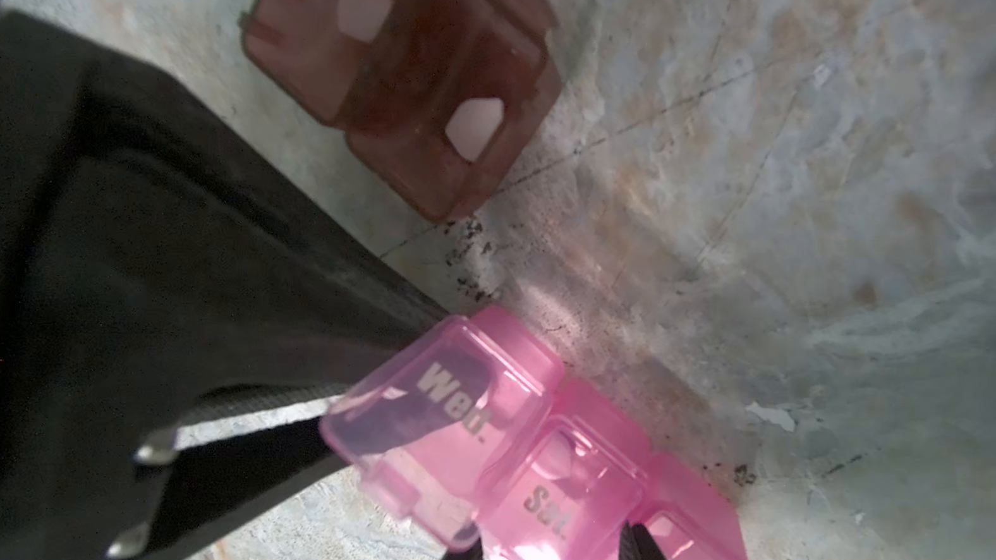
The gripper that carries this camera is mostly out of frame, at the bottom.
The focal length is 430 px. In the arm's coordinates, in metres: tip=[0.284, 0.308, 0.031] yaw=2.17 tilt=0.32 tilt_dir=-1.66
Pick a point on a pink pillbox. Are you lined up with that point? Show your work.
Pink pillbox: pixel (581, 457)
Where the gripper would land: (565, 470)
Error right in the picture ≈ 0.008 m
Error up in the picture ≈ 0.020 m
Picture right, in the arm's axes = (cos(yaw), sin(yaw)) = (cos(2.17), sin(2.17)) = (-0.564, 0.826)
Picture up, in the arm's axes = (-sin(yaw), cos(yaw)) = (-0.826, -0.564)
Move = error right × picture right + error up × picture up = 0.008 × (-0.564, 0.826) + 0.020 × (-0.826, -0.564) = (-0.021, -0.005) m
New position = tip + move = (0.284, 0.308) + (-0.021, -0.005) = (0.263, 0.303) m
Distance to move = √((-0.021)² + (-0.005)²) = 0.022 m
Lined up (within 0.02 m)? 0.022 ≥ 0.02, so no
